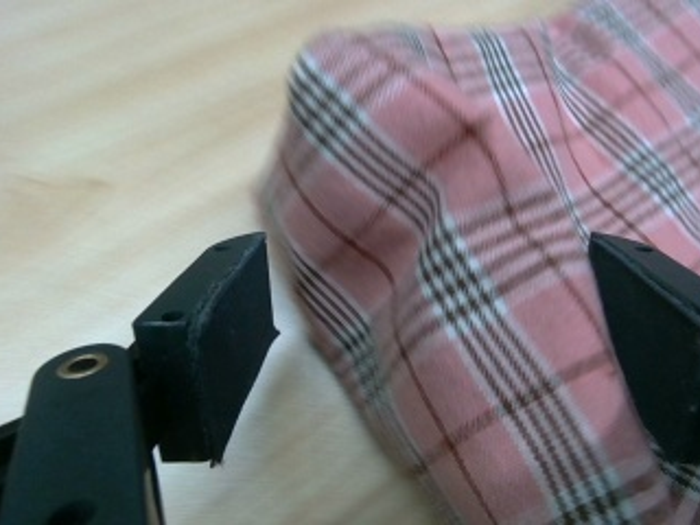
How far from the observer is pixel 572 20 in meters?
0.175

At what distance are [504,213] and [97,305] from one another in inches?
3.96

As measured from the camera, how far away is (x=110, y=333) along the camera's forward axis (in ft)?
0.389

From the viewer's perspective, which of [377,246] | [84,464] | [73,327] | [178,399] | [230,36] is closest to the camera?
[84,464]

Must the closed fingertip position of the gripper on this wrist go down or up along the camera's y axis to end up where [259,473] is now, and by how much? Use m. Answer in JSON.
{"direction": "down", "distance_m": 0.037}

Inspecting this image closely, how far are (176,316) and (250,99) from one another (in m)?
0.105

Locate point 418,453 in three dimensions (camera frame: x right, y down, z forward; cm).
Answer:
(1.5, 4.1, 10.0)

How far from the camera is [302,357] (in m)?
0.108

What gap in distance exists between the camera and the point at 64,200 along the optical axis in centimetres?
13.9

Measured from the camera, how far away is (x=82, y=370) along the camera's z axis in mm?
70

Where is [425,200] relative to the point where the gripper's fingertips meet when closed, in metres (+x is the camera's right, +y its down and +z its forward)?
(-0.002, -0.021, -0.008)

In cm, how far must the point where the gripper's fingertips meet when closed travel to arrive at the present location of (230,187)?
6.6

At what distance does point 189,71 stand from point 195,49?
0.011m

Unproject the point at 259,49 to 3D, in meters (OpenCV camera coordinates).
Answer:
(-0.032, -0.076, 0.171)

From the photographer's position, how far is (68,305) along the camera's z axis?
123mm

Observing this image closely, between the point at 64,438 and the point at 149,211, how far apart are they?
9.0 centimetres

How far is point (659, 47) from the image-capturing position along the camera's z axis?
168 mm

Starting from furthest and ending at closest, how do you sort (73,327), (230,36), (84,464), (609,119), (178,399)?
1. (230,36)
2. (609,119)
3. (73,327)
4. (178,399)
5. (84,464)

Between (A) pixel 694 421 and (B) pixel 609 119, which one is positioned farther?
(B) pixel 609 119

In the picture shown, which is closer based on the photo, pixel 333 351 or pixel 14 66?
pixel 333 351

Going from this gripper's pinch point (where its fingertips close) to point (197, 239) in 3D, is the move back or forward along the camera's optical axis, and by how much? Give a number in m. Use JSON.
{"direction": "forward", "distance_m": 0.019}

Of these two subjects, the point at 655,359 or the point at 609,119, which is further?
the point at 609,119

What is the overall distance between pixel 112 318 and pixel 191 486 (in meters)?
0.046

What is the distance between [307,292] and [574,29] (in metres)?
0.151

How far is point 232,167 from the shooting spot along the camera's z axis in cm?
14.4

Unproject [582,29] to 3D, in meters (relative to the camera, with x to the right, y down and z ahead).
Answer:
(0.088, -0.088, 0.172)

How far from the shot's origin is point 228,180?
0.141 m
